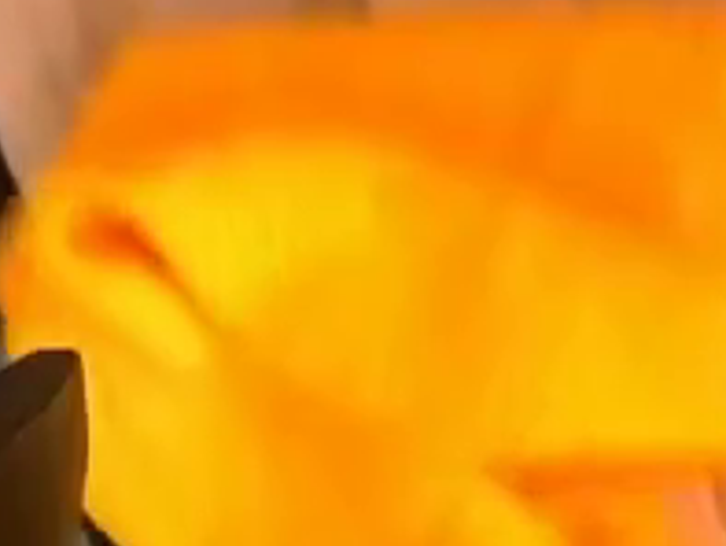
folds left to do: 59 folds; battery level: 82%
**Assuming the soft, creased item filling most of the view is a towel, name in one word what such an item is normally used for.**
Drying

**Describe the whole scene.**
A bright yellow-orange piece of fabric, blurry and creased, fills most of the view. A dark gripper finger or similar part shows at the left edge. Small areas of a pinkish-brown background are visible along the top and at the lower right.

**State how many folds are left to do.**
59 folds

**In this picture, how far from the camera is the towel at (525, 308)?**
8.5in

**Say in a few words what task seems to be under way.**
Handling a piece of cloth

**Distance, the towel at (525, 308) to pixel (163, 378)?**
2.6in

